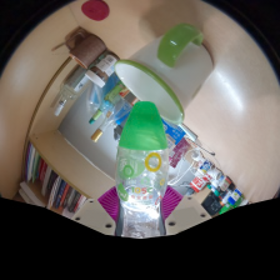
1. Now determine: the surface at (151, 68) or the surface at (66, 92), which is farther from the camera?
the surface at (66, 92)
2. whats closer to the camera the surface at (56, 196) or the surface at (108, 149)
the surface at (56, 196)
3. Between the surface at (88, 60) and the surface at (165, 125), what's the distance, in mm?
389 mm
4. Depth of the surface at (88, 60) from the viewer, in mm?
219 mm
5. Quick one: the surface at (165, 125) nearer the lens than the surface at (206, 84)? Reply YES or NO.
NO
